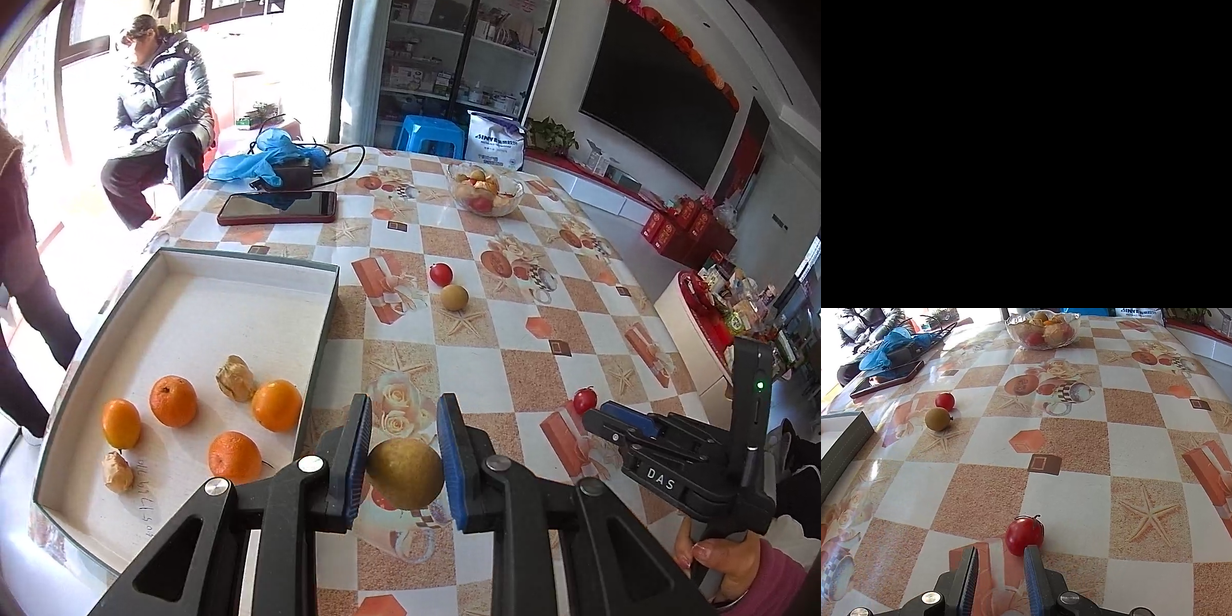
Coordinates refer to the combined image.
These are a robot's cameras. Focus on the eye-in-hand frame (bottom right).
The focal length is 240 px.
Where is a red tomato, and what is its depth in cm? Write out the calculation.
Location: (1024, 535)
Opposite edges: (1004, 537), (1043, 535)
Apparent size = √((1043 - 1004)² + (537 - 535)²) = 39 px
Actual size ≈ 2.3 cm
Depth = focal length · actual size / apparent size = 240 · 2.3 / 39 = 14.2 cm
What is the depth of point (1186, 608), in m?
0.099
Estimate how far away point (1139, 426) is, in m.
0.192
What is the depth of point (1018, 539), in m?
0.135
